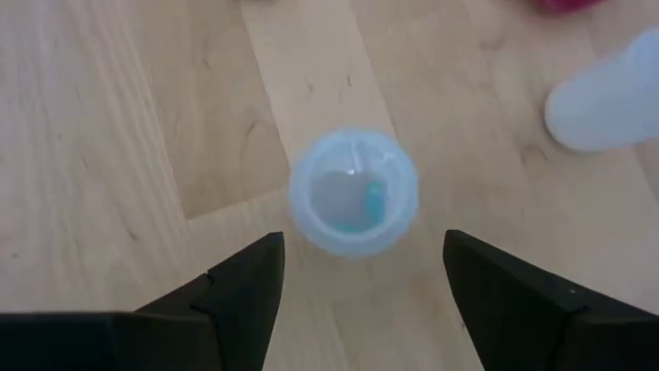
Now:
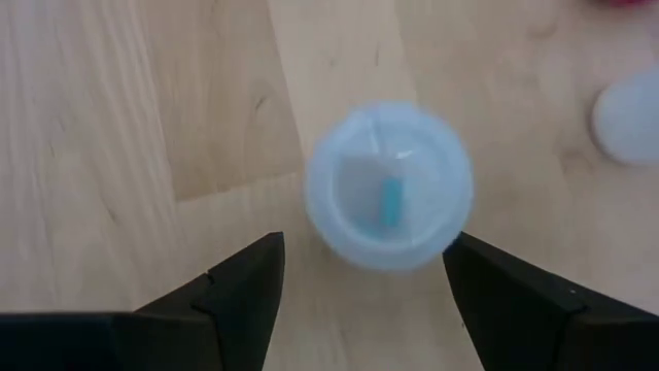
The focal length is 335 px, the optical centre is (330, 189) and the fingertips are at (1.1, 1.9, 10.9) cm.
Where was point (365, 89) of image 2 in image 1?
[341, 108]
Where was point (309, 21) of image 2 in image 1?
[288, 54]
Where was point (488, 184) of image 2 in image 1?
[457, 182]
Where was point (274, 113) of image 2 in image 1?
[263, 137]
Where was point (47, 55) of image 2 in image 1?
[70, 104]
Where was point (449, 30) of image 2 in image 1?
[410, 49]
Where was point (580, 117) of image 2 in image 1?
[534, 115]
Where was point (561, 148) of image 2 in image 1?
[520, 144]
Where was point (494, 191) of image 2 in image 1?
[463, 187]
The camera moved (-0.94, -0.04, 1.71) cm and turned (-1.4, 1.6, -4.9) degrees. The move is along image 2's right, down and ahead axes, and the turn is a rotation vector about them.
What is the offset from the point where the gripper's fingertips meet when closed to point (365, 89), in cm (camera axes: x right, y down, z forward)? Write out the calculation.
In image 1: (341, 108)
Lens distortion: small
Without the rotation = (341, 108) rotated by (1.4, -1.6, 4.9) degrees = (339, 100)
Shift in x = 339 − 365 = -26 px
Pixels from centre = 339 − 330 = 9 px
Depth = (focal length × move right − pixels from centre × move ahead) ÷ shift = (335 × (-0.94) − 9 × 1.71) ÷ (-26) = (-314.9 − 15.39) ÷ (-26) = -330.29 ÷ (-26) = 12.7 cm
Right of the camera = (x − centre x) × depth ÷ focal length = (365 − 330) × 12.7 ÷ 335 = 1.3 cm
Down from the camera = (y − centre y) × depth ÷ focal length = (89 − 189) × 12.7 ÷ 335 = -3.8 cm
From the fingertips = (right, down, depth) − fingertips = (1.3, -3.8, 12.7) − (1.1, 1.9, 10.9) = (0.2, -5.7, 1.8) cm
Would closing now pinch that exact spot? no
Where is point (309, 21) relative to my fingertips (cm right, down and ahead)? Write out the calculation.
In image 1: (288, 54)
Lens distortion: small
Without the rotation = (288, 54) rotated by (1.4, -1.6, 4.9) degrees = (290, 40)
Shift in x = 290 − 309 = -19 px
Pixels from centre = 290 − 330 = -40 px
Depth = (focal length × move right − pixels from centre × move ahead) ÷ shift = (335 × (-0.94) − (-40) × 1.71) ÷ (-19) = (-314.9 − (-68.4)) ÷ (-19) = -246.5 ÷ (-19) = 13.0 cm
Right of the camera = (x − centre x) × depth ÷ focal length = (309 − 330) × 13.0 ÷ 335 = -0.8 cm
Down from the camera = (y − centre y) × depth ÷ focal length = (21 − 189) × 13.0 ÷ 335 = -6.5 cm
From the fingertips = (right, down, depth) − fingertips = (-0.8, -6.5, 13.0) − (1.1, 1.9, 10.9) = (-1.9, -8.4, 2.1) cm
Would closing now pinch that exact spot? no
